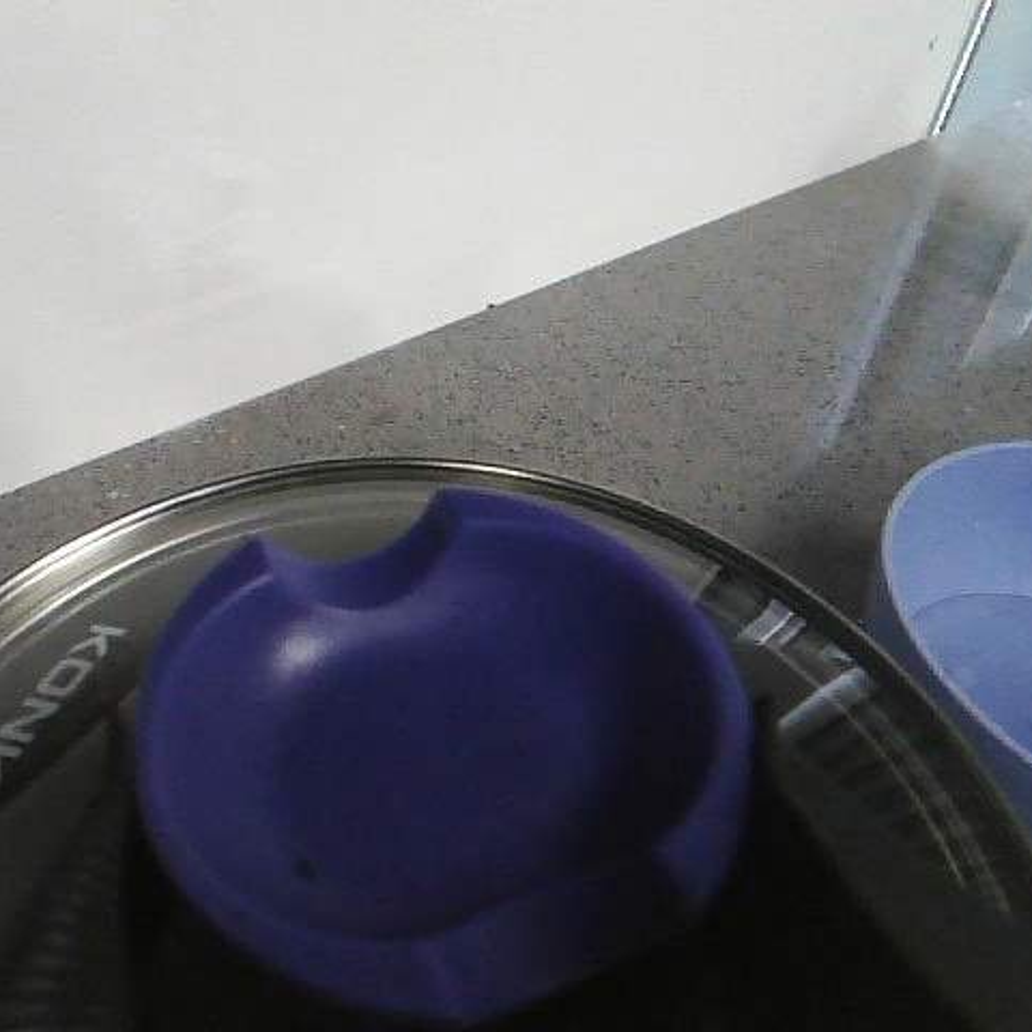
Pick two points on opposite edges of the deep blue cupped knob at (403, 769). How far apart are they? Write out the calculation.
Actual size ≈ 5.6 cm
Opposite edges: (152, 837), (737, 681)
Apparent size = √((737 − 152)² + (837 − 681)²) = 605 px
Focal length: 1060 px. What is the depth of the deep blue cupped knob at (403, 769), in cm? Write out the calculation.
Depth = focal length × actual size / apparent size = 1060 × 5.6 / 605 = 9.8 cm
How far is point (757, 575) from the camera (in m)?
0.174
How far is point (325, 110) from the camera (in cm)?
37.7
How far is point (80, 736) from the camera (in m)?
0.098
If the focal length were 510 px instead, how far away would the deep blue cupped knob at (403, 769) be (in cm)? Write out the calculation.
Depth = focal length × actual size / apparent size = 510 × 5.6 / 605 = 4.7 cm
